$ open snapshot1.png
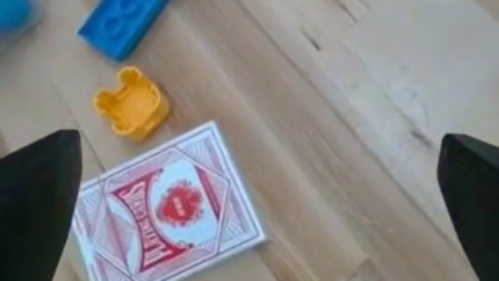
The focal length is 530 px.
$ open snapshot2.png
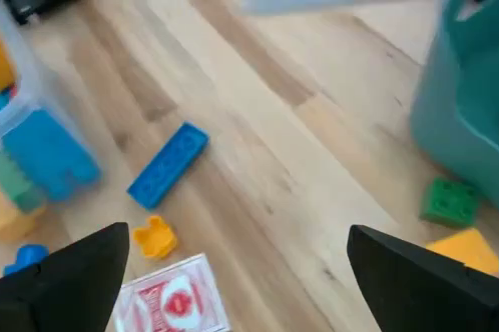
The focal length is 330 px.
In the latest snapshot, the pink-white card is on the left.
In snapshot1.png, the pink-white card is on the left.
